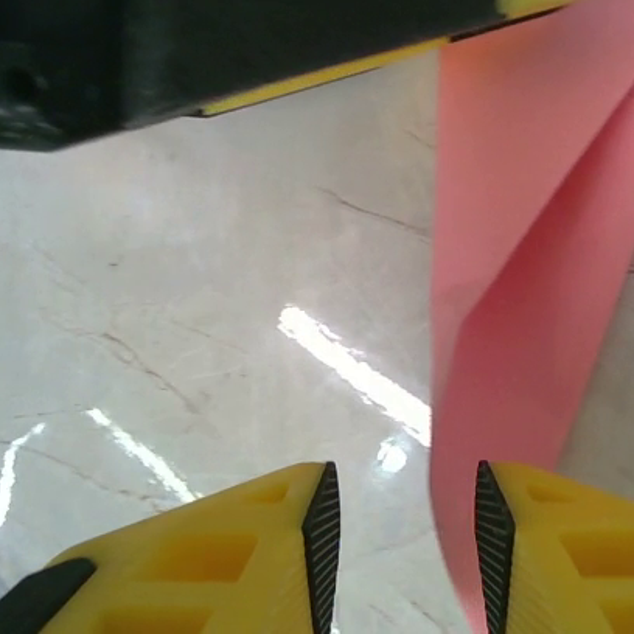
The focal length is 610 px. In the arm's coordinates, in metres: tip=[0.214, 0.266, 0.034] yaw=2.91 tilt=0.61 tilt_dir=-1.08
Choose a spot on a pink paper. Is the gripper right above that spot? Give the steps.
Pink paper: pixel (530, 277)
Where the gripper would land: (462, 445)
Offset right in the picture ≈ 0.013 m
Offset up in the picture ≈ 0.032 m
Picture right, in the arm's axes = (cos(yaw), sin(yaw)) = (cos(2.91), sin(2.91)) = (-0.973, 0.230)
Picture up, in the arm's axes = (-sin(yaw), cos(yaw)) = (-0.230, -0.973)
Move = offset right × picture right + offset up × picture up = 0.013 × (-0.973, 0.230) + 0.032 × (-0.230, -0.973) = (-0.020, -0.028) m
Target = tip + move = (0.214, 0.266) + (-0.020, -0.028) = (0.194, 0.238) m
Length of the move = √((-0.020)² + (-0.028)²) = 0.034 m
Lined up (within 0.02 m)? 0.034 ≥ 0.02, so no
